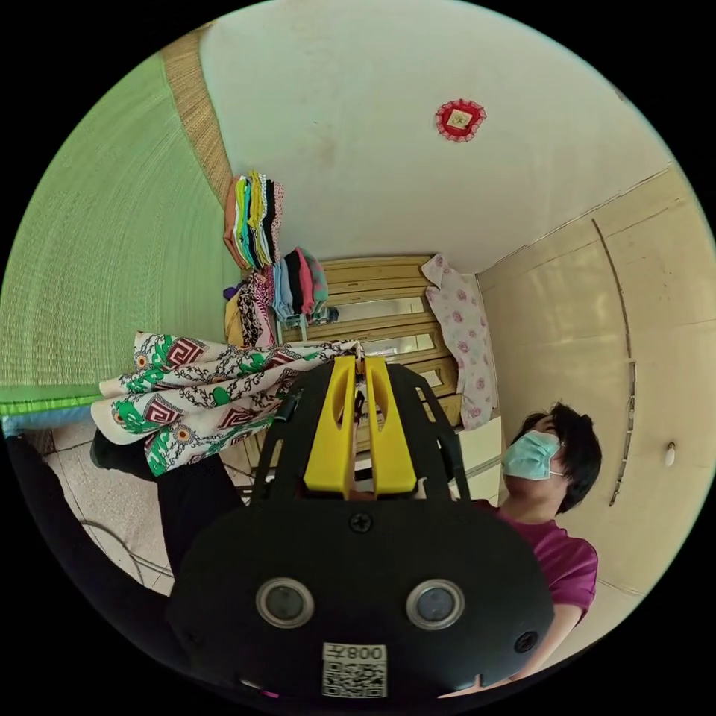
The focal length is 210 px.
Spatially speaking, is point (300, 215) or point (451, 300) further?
point (451, 300)

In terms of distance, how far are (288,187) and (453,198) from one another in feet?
4.485

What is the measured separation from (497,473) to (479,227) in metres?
3.186

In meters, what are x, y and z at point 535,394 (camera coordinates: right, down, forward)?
(2.588, 0.470, 2.453)

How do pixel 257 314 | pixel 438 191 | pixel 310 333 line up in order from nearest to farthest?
pixel 257 314, pixel 438 191, pixel 310 333

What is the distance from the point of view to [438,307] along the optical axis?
231.2cm

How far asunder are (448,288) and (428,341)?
73.8cm

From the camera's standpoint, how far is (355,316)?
2312mm

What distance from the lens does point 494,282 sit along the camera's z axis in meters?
2.927

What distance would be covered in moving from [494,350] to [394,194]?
2.990 m

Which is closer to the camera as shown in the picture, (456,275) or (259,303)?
(259,303)

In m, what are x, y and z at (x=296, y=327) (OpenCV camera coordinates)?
(-0.696, -0.376, 2.128)

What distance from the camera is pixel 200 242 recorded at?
0.606 metres

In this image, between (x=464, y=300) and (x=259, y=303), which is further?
(x=464, y=300)

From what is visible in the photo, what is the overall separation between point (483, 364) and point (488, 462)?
1.357 meters

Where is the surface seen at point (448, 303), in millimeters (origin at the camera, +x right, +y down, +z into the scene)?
(1044, -717, 2344)

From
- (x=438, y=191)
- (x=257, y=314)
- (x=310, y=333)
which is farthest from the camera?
(x=310, y=333)

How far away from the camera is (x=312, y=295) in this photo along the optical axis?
1708mm

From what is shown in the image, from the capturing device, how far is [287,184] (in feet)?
3.536

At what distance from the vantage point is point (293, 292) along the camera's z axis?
5.412 feet

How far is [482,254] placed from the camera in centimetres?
251.1

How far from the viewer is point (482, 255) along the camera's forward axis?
2528 mm

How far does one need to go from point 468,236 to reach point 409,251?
746 mm
